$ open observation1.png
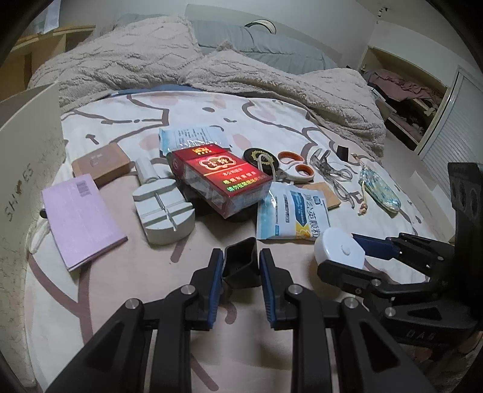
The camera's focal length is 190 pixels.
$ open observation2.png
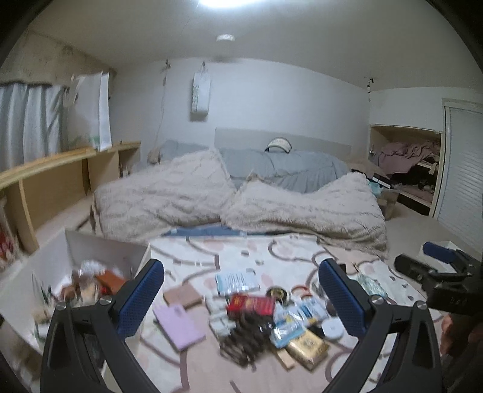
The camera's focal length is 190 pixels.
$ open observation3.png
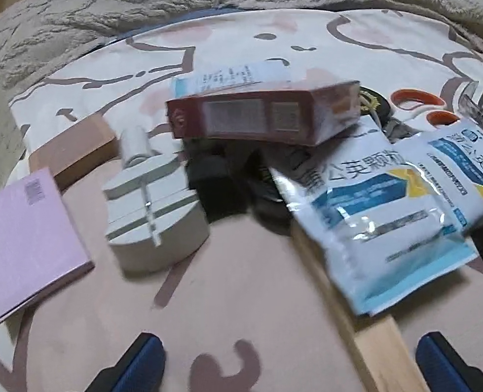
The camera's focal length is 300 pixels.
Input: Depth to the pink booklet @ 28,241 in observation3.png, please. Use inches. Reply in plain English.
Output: Its depth is about 5.5 in.
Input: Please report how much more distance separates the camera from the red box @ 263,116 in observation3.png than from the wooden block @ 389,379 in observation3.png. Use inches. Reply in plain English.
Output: 1.8 in farther.
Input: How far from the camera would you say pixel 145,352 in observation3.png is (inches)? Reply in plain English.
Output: It's roughly 3.6 in from the lens.
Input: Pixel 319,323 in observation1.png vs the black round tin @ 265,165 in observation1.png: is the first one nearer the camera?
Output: Yes.
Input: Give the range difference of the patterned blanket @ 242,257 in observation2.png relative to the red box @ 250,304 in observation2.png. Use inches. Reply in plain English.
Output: It's 8.2 in deeper.
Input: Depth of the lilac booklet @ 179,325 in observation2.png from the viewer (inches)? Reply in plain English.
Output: The lilac booklet @ 179,325 in observation2.png sits about 11.1 in away.
